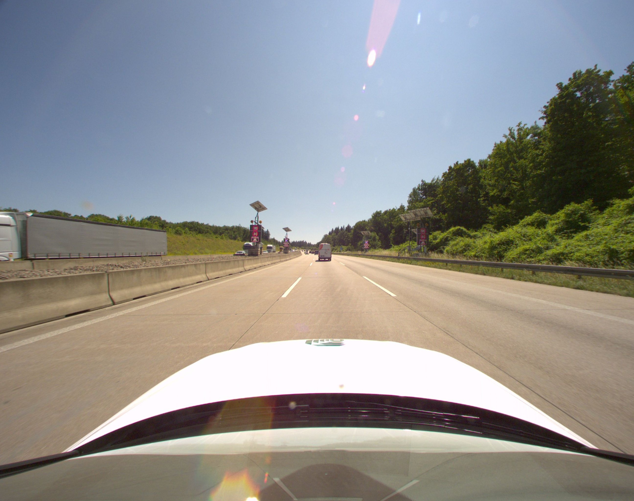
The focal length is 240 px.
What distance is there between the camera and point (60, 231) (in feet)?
55.5

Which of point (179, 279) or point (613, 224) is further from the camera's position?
point (613, 224)

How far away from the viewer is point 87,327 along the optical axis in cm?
508

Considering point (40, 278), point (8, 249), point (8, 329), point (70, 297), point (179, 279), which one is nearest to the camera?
point (8, 329)

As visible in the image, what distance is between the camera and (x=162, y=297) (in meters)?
8.40

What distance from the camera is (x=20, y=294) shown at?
510 centimetres

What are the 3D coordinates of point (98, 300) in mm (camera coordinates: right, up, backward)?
(-6400, -1443, -6811)

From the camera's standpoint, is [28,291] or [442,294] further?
[442,294]

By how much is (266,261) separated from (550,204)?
1216 inches

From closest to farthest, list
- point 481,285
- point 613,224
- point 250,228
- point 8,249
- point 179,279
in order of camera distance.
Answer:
1. point 481,285
2. point 179,279
3. point 613,224
4. point 8,249
5. point 250,228

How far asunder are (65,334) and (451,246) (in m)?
28.7

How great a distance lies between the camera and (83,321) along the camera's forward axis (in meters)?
5.53

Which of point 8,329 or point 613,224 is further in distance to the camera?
point 613,224

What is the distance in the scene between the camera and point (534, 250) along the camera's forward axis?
15.5 meters

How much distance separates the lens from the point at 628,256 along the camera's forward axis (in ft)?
34.1

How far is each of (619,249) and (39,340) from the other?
19867 mm

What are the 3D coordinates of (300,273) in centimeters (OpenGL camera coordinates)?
(-146, -170, -1652)

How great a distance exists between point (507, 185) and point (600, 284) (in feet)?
137

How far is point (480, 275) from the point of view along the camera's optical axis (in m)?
13.2

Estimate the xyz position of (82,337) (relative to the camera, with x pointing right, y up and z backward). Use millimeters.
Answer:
(-4532, -1653, -4491)

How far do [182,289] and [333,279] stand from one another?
7109 millimetres

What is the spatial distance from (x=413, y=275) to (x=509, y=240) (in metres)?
10.3

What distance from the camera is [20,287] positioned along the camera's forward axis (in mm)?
5138
